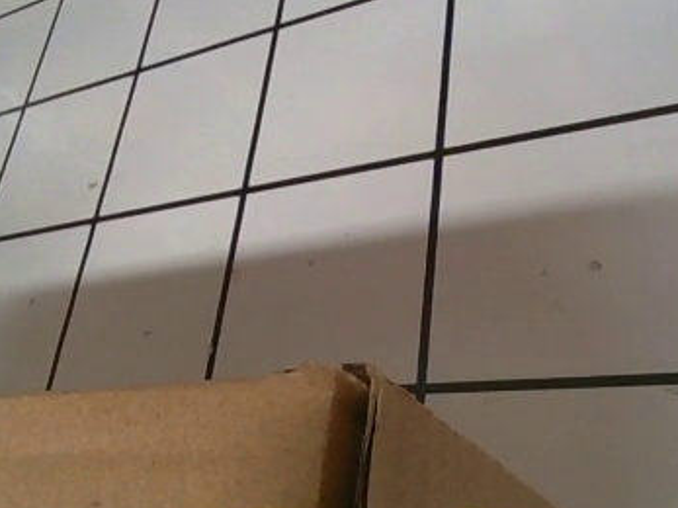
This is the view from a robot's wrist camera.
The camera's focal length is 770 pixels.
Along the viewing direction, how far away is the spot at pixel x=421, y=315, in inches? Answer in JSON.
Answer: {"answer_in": 11.4}
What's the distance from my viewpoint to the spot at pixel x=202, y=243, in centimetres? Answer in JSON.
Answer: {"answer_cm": 36.6}
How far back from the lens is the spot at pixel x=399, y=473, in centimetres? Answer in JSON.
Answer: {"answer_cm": 10.7}
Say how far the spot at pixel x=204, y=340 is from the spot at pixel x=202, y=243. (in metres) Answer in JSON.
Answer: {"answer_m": 0.051}
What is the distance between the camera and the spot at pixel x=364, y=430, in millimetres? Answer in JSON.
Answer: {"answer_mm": 102}
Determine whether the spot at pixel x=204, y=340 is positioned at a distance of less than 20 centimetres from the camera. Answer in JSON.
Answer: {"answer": false}
